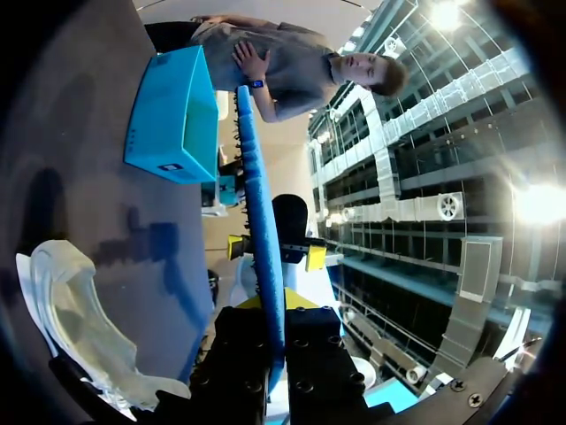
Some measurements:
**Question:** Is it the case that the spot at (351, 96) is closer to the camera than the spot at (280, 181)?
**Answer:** no

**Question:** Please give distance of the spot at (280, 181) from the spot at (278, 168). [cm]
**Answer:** approximately 19 cm

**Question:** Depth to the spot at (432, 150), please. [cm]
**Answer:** approximately 328 cm

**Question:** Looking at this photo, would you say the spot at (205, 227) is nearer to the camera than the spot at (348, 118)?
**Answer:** yes

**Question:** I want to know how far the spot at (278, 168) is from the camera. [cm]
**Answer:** approximately 257 cm

